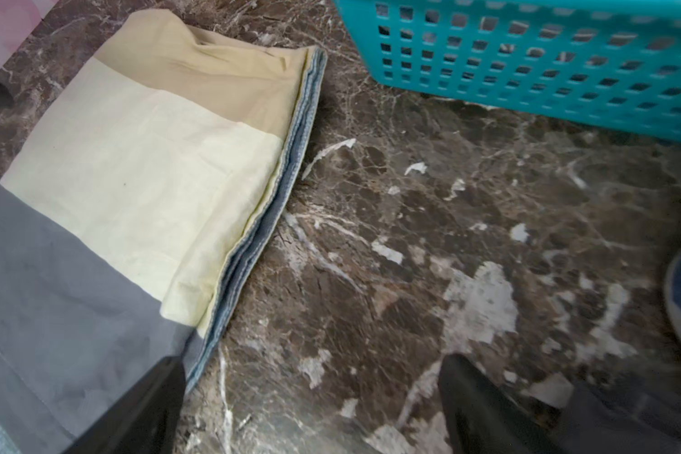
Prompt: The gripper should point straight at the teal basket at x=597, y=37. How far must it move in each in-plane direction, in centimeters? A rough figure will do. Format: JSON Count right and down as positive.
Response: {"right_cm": 10, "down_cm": -9}

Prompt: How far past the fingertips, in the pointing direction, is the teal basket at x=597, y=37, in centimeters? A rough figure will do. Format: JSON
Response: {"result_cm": 6}

